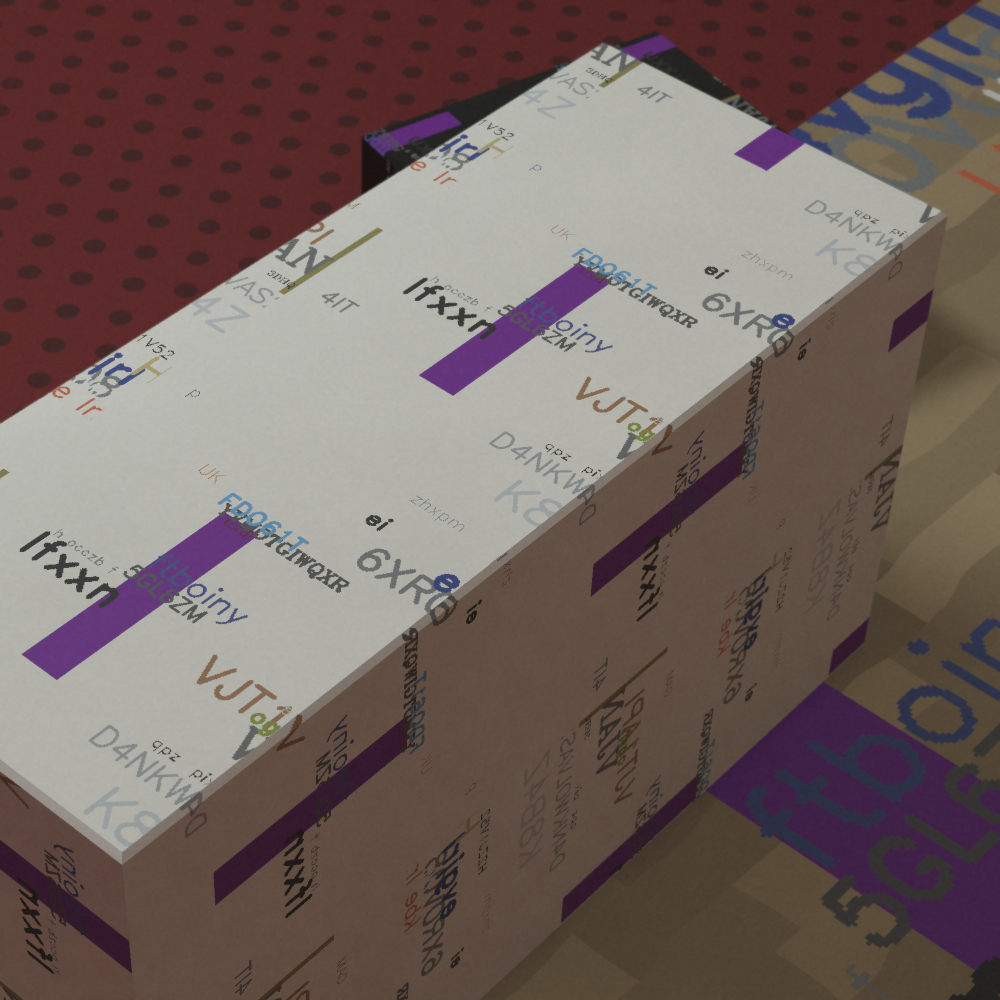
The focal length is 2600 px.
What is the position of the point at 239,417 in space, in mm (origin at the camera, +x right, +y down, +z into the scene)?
(-34, -11, 340)

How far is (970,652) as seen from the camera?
0.442 meters

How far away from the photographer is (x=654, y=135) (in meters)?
0.391

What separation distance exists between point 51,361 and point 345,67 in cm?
11.4

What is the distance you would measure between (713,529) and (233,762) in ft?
0.320

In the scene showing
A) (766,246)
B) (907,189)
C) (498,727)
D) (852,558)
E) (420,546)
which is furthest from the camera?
(907,189)

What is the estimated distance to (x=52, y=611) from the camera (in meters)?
0.313

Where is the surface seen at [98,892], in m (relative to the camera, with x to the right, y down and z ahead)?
(-0.045, 0.044, 0.294)

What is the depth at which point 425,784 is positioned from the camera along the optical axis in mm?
336

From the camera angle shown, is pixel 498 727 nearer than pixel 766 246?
Yes

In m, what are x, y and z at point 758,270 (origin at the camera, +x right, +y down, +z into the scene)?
(0.036, -0.032, 0.368)

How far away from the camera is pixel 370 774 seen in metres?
0.322

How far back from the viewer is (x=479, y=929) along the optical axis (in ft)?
1.221

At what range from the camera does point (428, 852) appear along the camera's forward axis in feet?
1.136

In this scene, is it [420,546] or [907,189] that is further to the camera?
[907,189]

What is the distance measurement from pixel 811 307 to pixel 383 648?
0.291ft

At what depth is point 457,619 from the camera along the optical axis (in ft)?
1.052

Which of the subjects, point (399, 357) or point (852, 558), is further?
point (852, 558)

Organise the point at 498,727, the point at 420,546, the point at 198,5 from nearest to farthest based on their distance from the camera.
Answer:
1. the point at 420,546
2. the point at 498,727
3. the point at 198,5

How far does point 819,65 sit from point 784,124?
0.025 meters

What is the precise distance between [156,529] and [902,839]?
0.481ft

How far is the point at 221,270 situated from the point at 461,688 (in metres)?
0.200

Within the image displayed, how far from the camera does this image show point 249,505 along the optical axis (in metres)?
0.328
